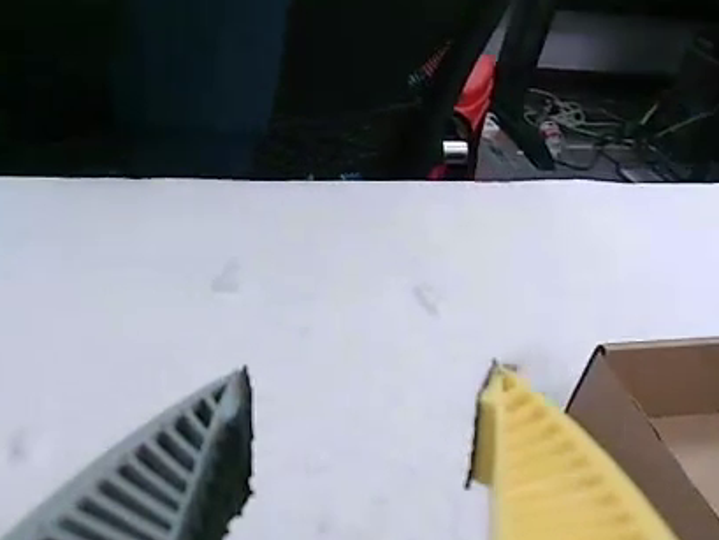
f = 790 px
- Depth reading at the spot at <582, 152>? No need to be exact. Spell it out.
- Two thousand one hundred twenty-eight millimetres.
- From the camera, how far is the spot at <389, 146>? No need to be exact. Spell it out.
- Nine hundred nine millimetres.
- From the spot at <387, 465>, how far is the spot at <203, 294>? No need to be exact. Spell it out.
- One hundred thirty-six millimetres.
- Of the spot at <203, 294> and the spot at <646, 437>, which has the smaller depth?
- The spot at <646, 437>.
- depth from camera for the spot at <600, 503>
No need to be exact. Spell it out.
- Ninety-four millimetres.
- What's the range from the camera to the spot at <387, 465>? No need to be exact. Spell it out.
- Three hundred sixty-one millimetres.
